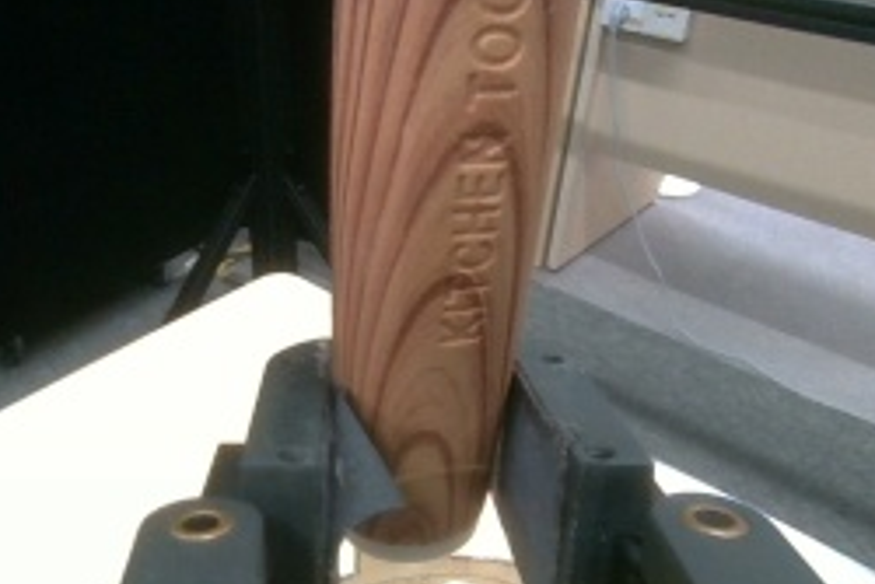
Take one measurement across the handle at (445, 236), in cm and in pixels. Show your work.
Physical size ≈ 2.3 cm
Edge pixels: (331, 234), (538, 239)
Size in pixels = √((538 − 331)² + (239 − 234)²) = 207 px
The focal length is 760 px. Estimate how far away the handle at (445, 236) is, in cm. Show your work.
Distance from the camera = focal length × physical size ÷ size in pixels = 760 × 2.3 ÷ 207 = 8.4 cm
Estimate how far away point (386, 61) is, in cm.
7.7
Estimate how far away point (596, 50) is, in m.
1.61
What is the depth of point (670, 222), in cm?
214.8
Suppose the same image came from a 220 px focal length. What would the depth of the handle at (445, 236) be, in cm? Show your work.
Distance from the camera = focal length × physical size ÷ size in pixels = 220 × 2.3 ÷ 207 = 2.4 cm
